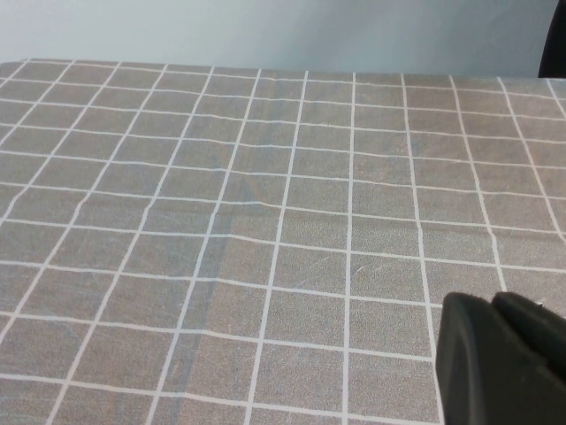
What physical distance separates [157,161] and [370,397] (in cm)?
30.1

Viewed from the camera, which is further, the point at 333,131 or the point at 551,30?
the point at 551,30

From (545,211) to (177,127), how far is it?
35.5cm

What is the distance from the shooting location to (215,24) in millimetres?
697

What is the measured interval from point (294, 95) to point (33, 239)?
1.048 ft

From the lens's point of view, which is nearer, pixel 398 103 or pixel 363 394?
pixel 363 394

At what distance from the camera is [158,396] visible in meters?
0.32

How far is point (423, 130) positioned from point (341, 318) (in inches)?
10.35

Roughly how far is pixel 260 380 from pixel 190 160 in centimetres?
24.9

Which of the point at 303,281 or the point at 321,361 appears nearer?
the point at 321,361

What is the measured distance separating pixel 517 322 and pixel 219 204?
14.69 inches

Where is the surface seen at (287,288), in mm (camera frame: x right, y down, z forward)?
(6, 49, 383)

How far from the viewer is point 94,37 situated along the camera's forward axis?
2.362 ft

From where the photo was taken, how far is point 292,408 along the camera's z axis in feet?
1.03

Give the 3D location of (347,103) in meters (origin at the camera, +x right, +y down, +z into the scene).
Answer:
(0.075, -0.129, 0.592)

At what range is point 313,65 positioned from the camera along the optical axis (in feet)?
2.37

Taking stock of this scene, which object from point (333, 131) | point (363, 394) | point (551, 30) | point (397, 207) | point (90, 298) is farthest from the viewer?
point (551, 30)

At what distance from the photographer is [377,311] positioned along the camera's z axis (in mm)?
367

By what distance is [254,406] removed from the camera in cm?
31.4

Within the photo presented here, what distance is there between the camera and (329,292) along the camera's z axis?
0.38 metres

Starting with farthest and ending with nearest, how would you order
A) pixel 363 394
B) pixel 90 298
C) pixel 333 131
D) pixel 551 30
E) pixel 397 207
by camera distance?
pixel 551 30 → pixel 333 131 → pixel 397 207 → pixel 90 298 → pixel 363 394

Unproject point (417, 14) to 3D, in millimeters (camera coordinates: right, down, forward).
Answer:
(171, -253, 665)

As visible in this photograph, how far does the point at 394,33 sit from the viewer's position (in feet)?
2.24
